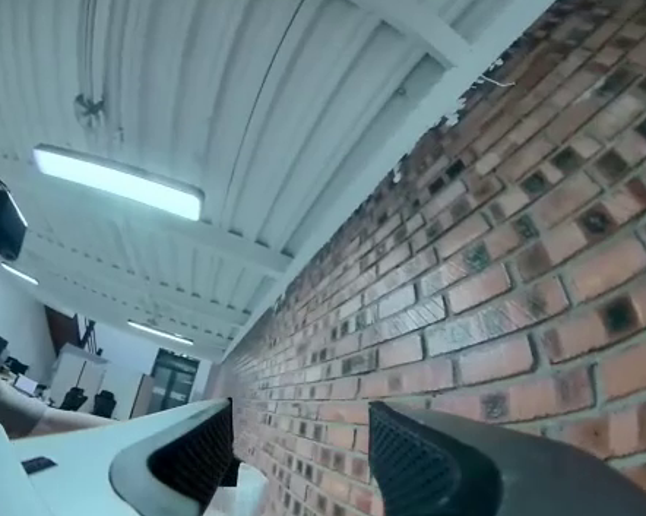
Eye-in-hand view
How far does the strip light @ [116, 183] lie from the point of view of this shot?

84.6cm

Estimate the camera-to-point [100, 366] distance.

311.2cm

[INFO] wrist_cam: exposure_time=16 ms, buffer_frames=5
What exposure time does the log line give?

16 ms

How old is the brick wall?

The photo can't show how old the brick wall is.

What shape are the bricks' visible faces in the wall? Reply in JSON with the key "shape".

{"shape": "rectangular"}

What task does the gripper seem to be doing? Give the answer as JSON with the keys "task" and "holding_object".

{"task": "unclear, the camera is tilted up at the ceiling and a brick wall", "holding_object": false}

